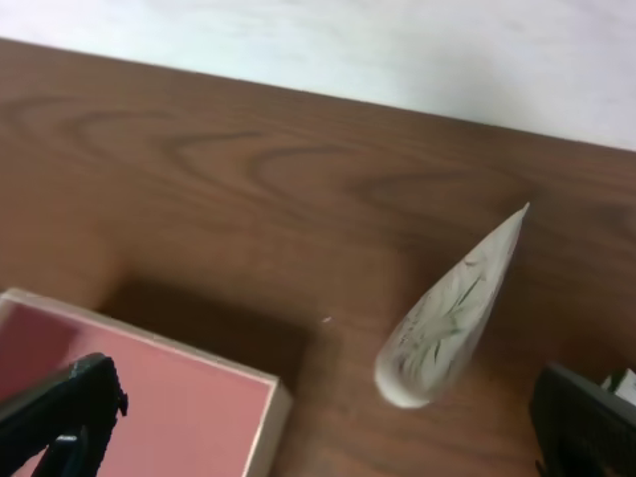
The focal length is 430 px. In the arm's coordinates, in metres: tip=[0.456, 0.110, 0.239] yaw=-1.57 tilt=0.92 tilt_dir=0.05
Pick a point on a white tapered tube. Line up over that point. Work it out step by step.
White tapered tube: at (449, 318)
Going straight down, the gripper lands at: (341, 445)
Gap right in the picture ≈ 0.050 m
Gap up in the picture ≈ 0.041 m
Picture right, in the arm's axes = (cos(yaw), sin(yaw)) = (cos(-1.57), sin(-1.57)) = (0.001, -1.000)
Picture up, in the arm's axes = (-sin(yaw), cos(yaw)) = (1.000, 0.001)
Move = gap right × picture right + gap up × picture up = 0.050 × (0.001, -1.000) + 0.041 × (1.000, 0.001) = (0.041, -0.050) m
Goal = tip + move = (0.456, 0.110) + (0.041, -0.050) = (0.497, 0.060) m
Distance to move = √(0.041² + (-0.050)²) = 0.065 m
Lined up to begin with (within 0.02 m)? 0.065 ≥ 0.02, so no
